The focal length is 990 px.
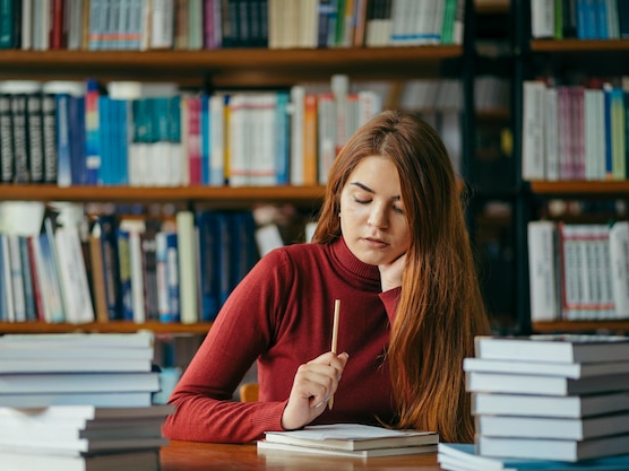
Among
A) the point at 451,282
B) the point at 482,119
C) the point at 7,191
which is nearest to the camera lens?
the point at 451,282

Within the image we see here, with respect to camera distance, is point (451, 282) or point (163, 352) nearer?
point (451, 282)

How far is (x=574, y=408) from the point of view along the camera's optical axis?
1089 millimetres

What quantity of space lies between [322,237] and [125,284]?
0.92 metres

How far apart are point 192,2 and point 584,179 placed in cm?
118

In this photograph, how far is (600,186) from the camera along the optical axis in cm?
268

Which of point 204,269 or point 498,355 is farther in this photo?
point 204,269

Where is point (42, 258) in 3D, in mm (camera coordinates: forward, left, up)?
(2723, 750, -62)

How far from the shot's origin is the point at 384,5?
271cm

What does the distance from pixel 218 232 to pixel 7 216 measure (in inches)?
26.3

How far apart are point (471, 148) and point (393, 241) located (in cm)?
99

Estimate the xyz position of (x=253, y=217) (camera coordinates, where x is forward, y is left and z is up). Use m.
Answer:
(2.78, 0.17, 0.05)

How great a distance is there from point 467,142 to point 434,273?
98cm

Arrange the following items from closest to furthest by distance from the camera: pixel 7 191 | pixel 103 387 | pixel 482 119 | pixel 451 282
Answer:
pixel 103 387 < pixel 451 282 < pixel 7 191 < pixel 482 119

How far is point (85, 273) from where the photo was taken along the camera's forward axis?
2719mm

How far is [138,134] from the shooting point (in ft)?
8.92

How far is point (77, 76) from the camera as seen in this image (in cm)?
297

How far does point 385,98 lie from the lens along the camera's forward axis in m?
3.58

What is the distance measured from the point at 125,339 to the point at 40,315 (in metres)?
1.69

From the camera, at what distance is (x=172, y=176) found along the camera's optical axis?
2715mm

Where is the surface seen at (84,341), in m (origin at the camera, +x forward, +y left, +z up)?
(1.12, 0.26, -0.12)

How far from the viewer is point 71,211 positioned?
2.96 meters

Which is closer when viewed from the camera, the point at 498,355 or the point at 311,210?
the point at 498,355
